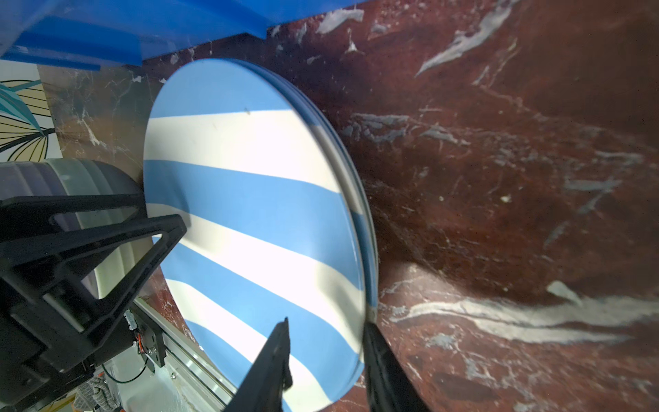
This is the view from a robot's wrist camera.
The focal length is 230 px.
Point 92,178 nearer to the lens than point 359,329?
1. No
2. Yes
1
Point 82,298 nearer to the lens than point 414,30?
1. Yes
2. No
2
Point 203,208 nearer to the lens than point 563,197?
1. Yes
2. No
2
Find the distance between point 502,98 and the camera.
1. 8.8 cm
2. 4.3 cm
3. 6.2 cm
1
